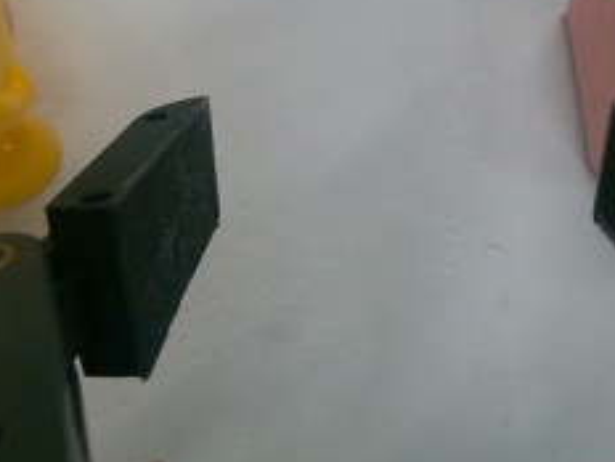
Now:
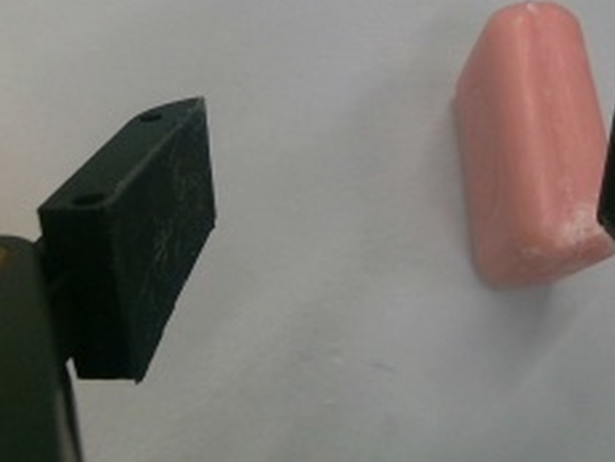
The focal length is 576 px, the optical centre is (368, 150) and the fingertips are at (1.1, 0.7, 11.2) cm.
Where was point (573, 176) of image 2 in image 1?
out of view
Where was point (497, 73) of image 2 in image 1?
out of view
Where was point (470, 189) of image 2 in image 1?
[585, 90]
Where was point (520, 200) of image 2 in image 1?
out of view
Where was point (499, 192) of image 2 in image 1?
out of view
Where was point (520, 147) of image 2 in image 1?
out of view
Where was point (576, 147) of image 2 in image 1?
out of view
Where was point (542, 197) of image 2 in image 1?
out of view
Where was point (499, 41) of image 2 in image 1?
out of view
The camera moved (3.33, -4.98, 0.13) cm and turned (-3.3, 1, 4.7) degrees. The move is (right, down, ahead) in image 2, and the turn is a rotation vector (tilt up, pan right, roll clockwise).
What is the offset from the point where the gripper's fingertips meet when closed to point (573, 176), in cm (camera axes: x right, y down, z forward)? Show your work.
In image 1: out of view, so can't triangulate
Estimated depth ~ 14.7 cm
Right of the camera = (x - centre x) * depth / focal length = (573 - 368) * 14.7 / 576 = 5.2 cm
Down from the camera = (y - centre y) * depth / focal length = (176 - 150) * 14.7 / 576 = 0.7 cm
From the fingertips = (right, down, depth) - fingertips = (5.2, 0.7, 14.7) - (1.1, 0.7, 11.2) = (4.1, 0.0, 3.5) cm
If I closed now, would that point be between the fingertips? no
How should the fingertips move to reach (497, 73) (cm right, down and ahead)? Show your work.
In image 1: out of view, so can't triangulate
Estimated depth ~ 16.5 cm
Right of the camera = (x - centre x) * depth / focal length = (497 - 368) * 16.5 / 576 = 3.7 cm
Down from the camera = (y - centre y) * depth / focal length = (73 - 150) * 16.5 / 576 = -2.2 cm
From the fingertips = (right, down, depth) - fingertips = (3.7, -2.2, 16.5) - (1.1, 0.7, 11.2) = (2.6, -2.9, 5.3) cm
If I closed now, would that point be between the fingertips? no
